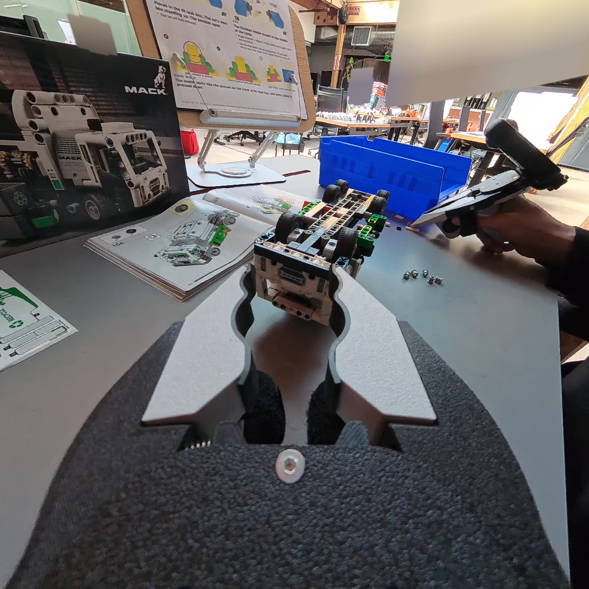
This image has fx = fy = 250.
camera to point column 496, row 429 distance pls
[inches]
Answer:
About 2.4 in
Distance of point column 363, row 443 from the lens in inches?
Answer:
About 2.2 in
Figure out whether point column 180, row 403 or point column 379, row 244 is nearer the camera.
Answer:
Point column 180, row 403
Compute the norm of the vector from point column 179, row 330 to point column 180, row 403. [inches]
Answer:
About 1.2 in
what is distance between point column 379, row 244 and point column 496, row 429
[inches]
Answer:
About 14.7 in
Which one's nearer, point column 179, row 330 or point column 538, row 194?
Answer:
Point column 179, row 330
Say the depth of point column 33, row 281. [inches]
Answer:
About 10.0 in
